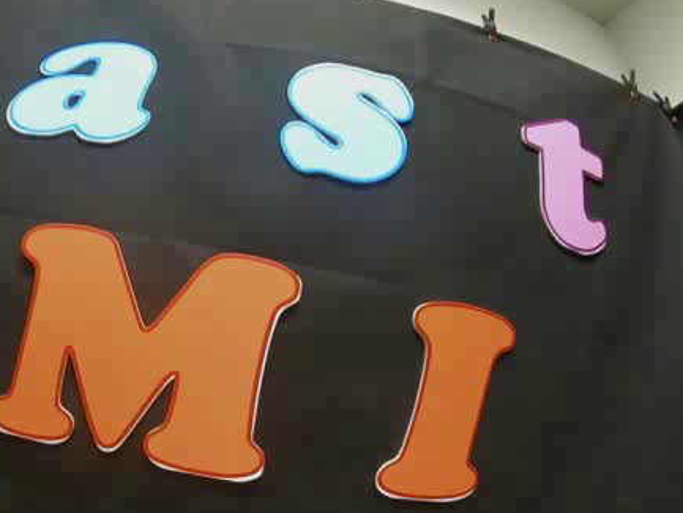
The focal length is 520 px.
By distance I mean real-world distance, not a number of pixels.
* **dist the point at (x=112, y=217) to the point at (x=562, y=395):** 72.1 centimetres.
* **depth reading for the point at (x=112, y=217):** 59.9 centimetres.
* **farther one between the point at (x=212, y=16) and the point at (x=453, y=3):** The point at (x=453, y=3).
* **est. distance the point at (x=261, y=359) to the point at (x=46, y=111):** 50.9 centimetres.
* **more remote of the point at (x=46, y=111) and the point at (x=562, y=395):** The point at (x=562, y=395).
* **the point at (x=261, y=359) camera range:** 59.4 centimetres.
